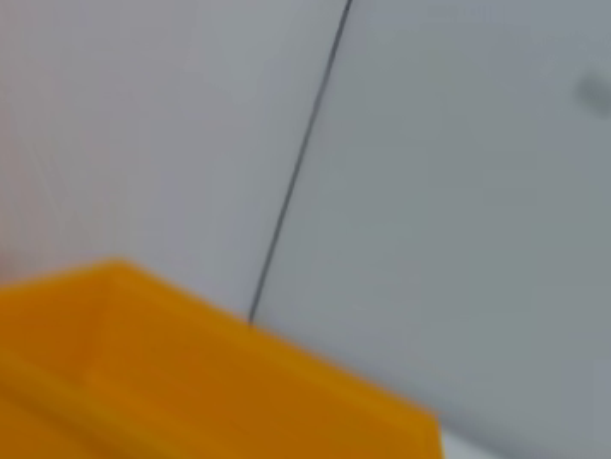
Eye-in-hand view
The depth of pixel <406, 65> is 77.4 centimetres.
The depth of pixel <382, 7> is 77.3 centimetres.
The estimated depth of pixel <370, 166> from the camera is 79.9 centimetres.
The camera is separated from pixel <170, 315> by 50.9 centimetres.
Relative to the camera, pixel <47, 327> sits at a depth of 48.4 centimetres.
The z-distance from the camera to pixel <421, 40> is 76.6 centimetres.
